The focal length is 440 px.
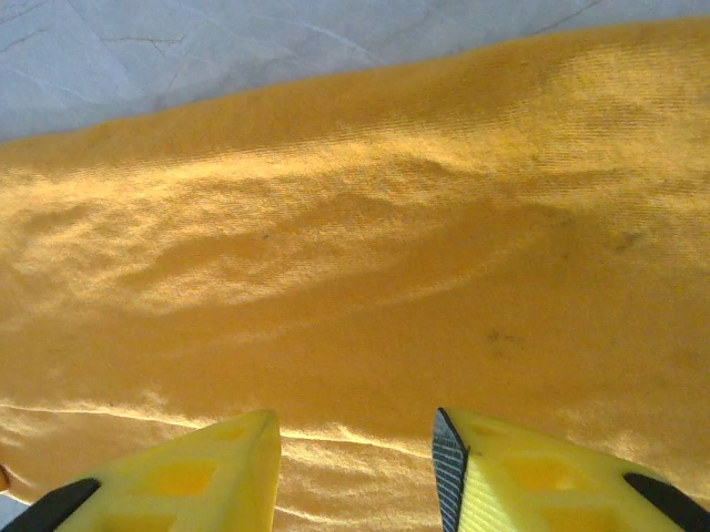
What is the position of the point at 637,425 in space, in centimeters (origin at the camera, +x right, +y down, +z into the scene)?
(7.3, 4.0, 11.0)

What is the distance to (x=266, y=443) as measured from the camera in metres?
0.082

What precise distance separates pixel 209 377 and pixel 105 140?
0.278 feet

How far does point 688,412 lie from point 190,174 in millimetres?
139

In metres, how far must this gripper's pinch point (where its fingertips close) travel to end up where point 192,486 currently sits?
0.035

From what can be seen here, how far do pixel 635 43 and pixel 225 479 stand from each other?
0.311 feet

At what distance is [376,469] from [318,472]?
26 mm

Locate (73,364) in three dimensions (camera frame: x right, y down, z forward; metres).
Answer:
(-0.117, 0.041, 0.184)

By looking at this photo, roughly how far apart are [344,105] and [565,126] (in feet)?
0.147

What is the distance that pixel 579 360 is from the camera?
109 millimetres

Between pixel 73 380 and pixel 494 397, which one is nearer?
pixel 494 397

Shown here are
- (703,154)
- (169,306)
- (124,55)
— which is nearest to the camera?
(703,154)

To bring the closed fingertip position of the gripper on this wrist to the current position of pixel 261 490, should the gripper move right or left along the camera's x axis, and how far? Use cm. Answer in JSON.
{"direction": "left", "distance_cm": 1.8}

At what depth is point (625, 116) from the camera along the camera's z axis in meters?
0.079

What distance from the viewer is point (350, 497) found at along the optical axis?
0.538ft

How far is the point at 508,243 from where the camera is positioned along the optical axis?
0.335ft

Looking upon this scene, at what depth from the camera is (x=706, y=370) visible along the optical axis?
10.0cm

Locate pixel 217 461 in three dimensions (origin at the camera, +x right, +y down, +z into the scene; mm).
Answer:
(-21, 31, 69)

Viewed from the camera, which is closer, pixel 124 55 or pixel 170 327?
pixel 124 55

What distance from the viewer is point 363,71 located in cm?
9.6

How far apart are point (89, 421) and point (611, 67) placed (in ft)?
0.786

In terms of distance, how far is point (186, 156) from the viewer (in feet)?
0.367

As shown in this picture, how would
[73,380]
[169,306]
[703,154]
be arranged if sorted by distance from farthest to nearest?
[73,380], [169,306], [703,154]

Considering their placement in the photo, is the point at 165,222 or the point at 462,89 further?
the point at 165,222

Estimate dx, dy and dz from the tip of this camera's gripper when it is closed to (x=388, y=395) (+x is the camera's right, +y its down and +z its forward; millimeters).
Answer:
(10, 4, 40)

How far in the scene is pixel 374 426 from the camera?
0.455 feet

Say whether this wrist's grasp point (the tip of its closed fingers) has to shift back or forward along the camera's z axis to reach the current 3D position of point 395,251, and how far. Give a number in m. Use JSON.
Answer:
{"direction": "forward", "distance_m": 0.019}
